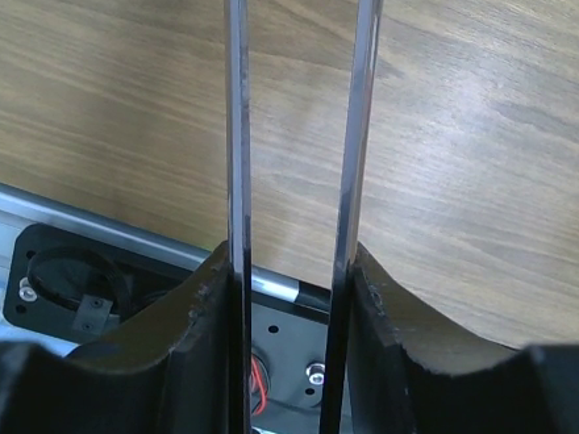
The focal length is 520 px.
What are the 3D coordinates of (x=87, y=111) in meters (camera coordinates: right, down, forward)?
(-0.099, -0.052, 0.250)

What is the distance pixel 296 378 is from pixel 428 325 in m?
0.264

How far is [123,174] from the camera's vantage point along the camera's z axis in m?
0.267

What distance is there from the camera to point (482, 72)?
0.240 metres

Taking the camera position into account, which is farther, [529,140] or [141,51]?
[529,140]

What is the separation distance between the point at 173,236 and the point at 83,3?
0.125 metres

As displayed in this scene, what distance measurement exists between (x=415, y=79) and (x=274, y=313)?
15.7cm

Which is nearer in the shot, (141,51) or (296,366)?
(141,51)

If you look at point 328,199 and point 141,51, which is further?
point 328,199

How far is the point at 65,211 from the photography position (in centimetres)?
27.8

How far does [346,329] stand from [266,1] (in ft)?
0.528

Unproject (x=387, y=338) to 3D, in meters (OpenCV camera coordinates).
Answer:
(0.015, 0.018, 0.079)

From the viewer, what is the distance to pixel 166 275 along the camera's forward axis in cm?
29.4

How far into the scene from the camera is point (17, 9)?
0.742 ft

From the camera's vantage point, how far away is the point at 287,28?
230mm

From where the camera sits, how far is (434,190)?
27.2 centimetres

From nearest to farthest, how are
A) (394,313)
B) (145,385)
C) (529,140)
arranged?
(145,385) < (394,313) < (529,140)

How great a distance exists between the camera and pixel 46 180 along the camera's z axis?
269mm

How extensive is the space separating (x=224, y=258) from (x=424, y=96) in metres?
0.160

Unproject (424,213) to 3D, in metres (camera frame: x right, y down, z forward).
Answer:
(0.073, -0.002, 0.279)

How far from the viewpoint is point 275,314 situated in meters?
0.310

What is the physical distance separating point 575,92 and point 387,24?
0.100m

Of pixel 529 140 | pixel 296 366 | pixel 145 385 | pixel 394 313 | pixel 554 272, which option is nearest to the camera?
pixel 145 385
